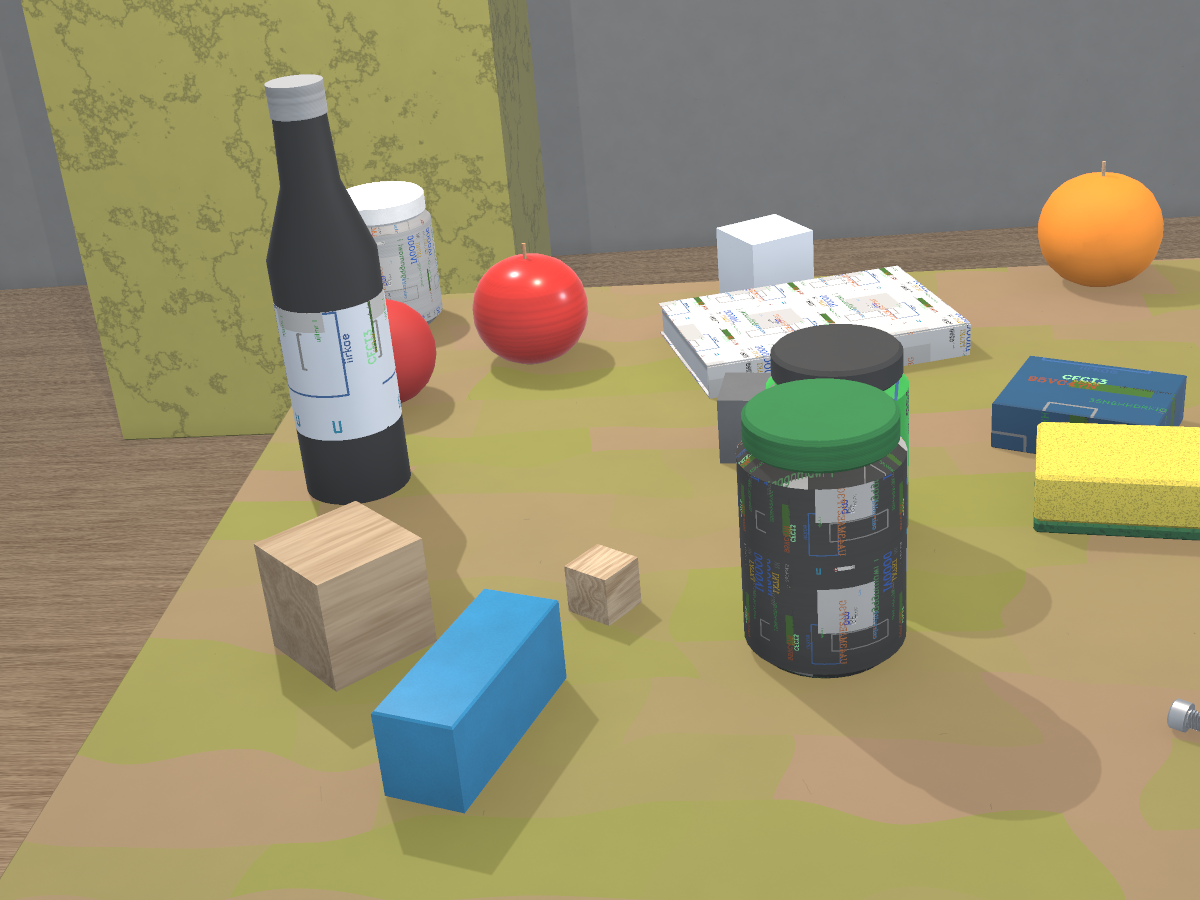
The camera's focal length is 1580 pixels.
**Given 2 m, is pixel <92, 411> nearer the camera than that?**
No

**Need the farther of the book located at <788, 307> and the bottle located at <331, 311> from the camera.**
The book

**Which of pixel <577, 285> and pixel <731, 566> is at the front, depth-wise?**
Pixel <731, 566>

**please estimate depth for the block located at <763, 253>**
Approximately 1.086 m

**Let me know the depth of pixel <805, 294>.**
Approximately 1.063 m

**i need the depth for pixel <366, 889>**
Approximately 0.595 m

